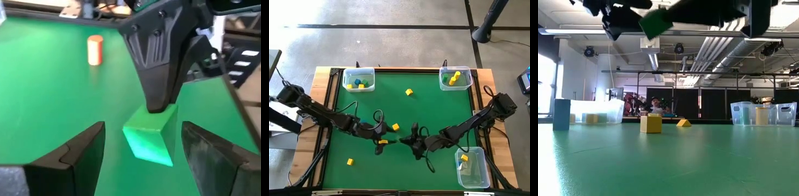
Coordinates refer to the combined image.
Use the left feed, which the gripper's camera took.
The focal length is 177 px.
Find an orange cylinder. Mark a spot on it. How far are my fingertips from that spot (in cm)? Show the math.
Where the fingertips would meet: pixel (145, 130), depth ≈ 11.0 cm
Orange cylinder: pixel (95, 50), depth ≈ 38.4 cm
Forward = object depth − fingertip depth = 38.4 − 11.0 = 27.4 cm
Right of the fingertips ≈ -8.2 cm
Down from the fingertips ≈ -12.6 cm
Straight-line distance = √(forward² + right² + down²) = √(27.4² + (-8.2)² + (-12.6)²) = 31.3 cm
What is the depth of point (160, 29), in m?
0.13
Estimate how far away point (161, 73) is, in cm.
12.3
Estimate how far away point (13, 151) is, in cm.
26.0
